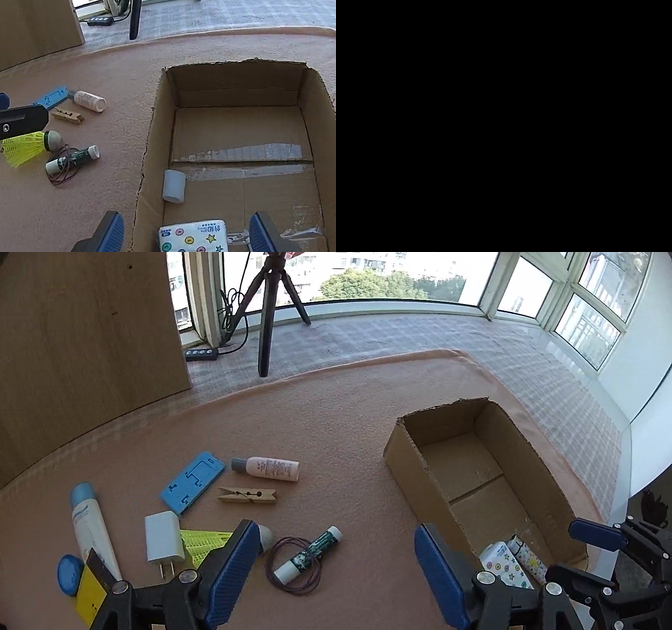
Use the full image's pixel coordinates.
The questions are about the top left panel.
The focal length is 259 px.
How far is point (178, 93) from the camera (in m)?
0.302
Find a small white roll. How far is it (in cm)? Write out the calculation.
Position in the image: (174, 186)
Edges: (172, 203), (175, 170)
Span in pixels = sqrt((175 - 172)^2 + (203 - 170)^2) = 33 px
Physical span ≈ 3.2 cm
Depth = focal length * physical span / span in pixels = 259 * 3.2 / 33 = 25.1 cm
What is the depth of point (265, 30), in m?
0.402
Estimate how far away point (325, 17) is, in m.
0.435
